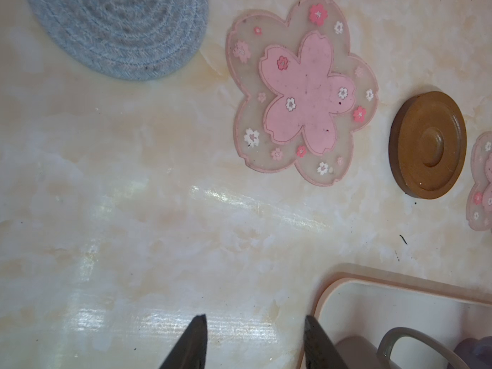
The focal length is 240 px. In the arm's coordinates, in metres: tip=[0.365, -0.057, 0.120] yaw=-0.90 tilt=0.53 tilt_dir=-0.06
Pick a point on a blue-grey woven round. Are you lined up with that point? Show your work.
Blue-grey woven round: pixel (130, 27)
Where the gripper would land: (208, 246)
Gap right in the image ≈ -0.050 m
Gap up in the image ≈ 0.147 m
Image right, in the arm's axes = (cos(yaw), sin(yaw)) = (cos(-0.90), sin(-0.90)) = (0.622, -0.783)
Image up, in the arm's axes = (-sin(yaw), cos(yaw)) = (0.783, 0.622)
Move = gap right × image right + gap up × image up = -0.050 × (0.622, -0.783) + 0.147 × (0.783, 0.622) = (0.084, 0.131) m
Target = tip + move = (0.365, -0.057) + (0.084, 0.131) = (0.449, 0.074) m
Distance to move = √(0.084² + 0.131²) = 0.156 m
Lined up (within 0.02 m)? 0.156 ≥ 0.02, so no
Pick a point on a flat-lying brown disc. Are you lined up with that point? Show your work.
Flat-lying brown disc: pixel (427, 147)
Where the gripper would land: (208, 246)
Gap right in the image ≈ 0.242 m
Gap up in the image ≈ 0.078 m
Image right, in the arm's axes = (cos(yaw), sin(yaw)) = (cos(-0.90), sin(-0.90)) = (0.622, -0.783)
Image up, in the arm's axes = (-sin(yaw), cos(yaw)) = (0.783, 0.622)
Move = gap right × image right + gap up × image up = 0.242 × (0.622, -0.783) + 0.078 × (0.783, 0.622) = (0.212, -0.141) m
Target = tip + move = (0.365, -0.057) + (0.212, -0.141) = (0.577, -0.198) m
Distance to move = √(0.212² + (-0.141)²) = 0.255 m
Lined up (within 0.02 m)? 0.255 ≥ 0.02, so no
